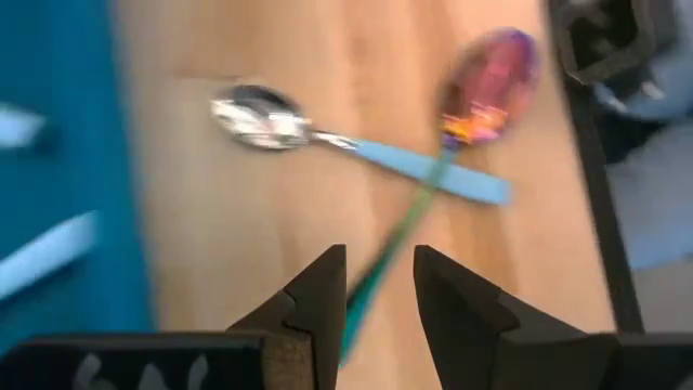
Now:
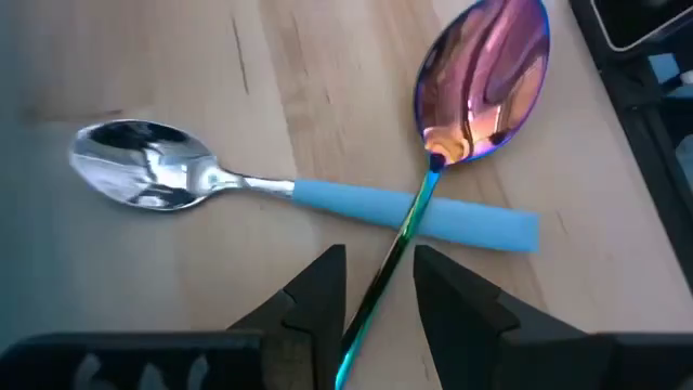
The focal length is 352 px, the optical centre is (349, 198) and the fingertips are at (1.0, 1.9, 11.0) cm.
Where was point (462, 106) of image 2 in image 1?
[472, 105]
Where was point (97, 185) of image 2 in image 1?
[227, 128]
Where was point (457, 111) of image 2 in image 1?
[469, 107]
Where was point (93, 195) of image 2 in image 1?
[223, 134]
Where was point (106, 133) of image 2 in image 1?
[236, 93]
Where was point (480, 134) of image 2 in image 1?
[480, 126]
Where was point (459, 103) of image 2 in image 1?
[472, 102]
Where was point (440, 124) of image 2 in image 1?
[457, 113]
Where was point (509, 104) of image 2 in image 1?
[502, 109]
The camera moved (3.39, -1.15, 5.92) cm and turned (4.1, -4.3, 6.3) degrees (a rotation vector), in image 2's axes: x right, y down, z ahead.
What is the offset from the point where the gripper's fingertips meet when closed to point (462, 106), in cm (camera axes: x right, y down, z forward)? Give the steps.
Same point in image 1: (472, 105)
Lens distortion: small
Corrected for the turn = (472, 105) rotated by (-4.1, 4.3, -6.3) degrees = (490, 115)
Shift in x = 490 - 462 = 28 px
Pixels from centre = 490 - 349 = 141 px
Depth = (focal length * move right - pixels from centre * move ahead) / shift = (352 * 3.39 - 141 * 5.92) / 28 = (1193.28 - 834.72) / 28 = 358.56 / 28 = 12.8 cm
Right of the camera = (x - centre x) * depth / focal length = (462 - 349) * 12.8 / 352 = 4.1 cm
Down from the camera = (y - centre y) * depth / focal length = (106 - 198) * 12.8 / 352 = -3.3 cm
From the fingertips = (right, down, depth) - fingertips = (4.1, -3.3, 12.8) - (1.0, 1.9, 11.0) = (3.1, -5.2, 1.8) cm
Would closing now pinch that exact spot? no
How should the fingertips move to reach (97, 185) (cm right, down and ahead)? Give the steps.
Same point in image 1: (227, 128)
Lens distortion: small
Corrected for the turn = (227, 128) rotated by (-4.1, 4.3, -6.3) degrees = (252, 167)
Shift in x = 252 - 97 = 155 px
Pixels from centre = 252 - 349 = -97 px
Depth = (focal length * move right - pixels from centre * move ahead) / shift = (352 * 3.39 - (-97) * 5.92) / 155 = (1193.28 - (-574.24)) / 155 = 1767.52 / 155 = 11.4 cm
Right of the camera = (x - centre x) * depth / focal length = (97 - 349) * 11.4 / 352 = -8.2 cm
Down from the camera = (y - centre y) * depth / focal length = (185 - 198) * 11.4 / 352 = -0.4 cm
From the fingertips = (right, down, depth) - fingertips = (-8.2, -0.4, 11.4) - (1.0, 1.9, 11.0) = (-9.2, -2.3, 0.4) cm
Would closing now pinch that exact spot? no
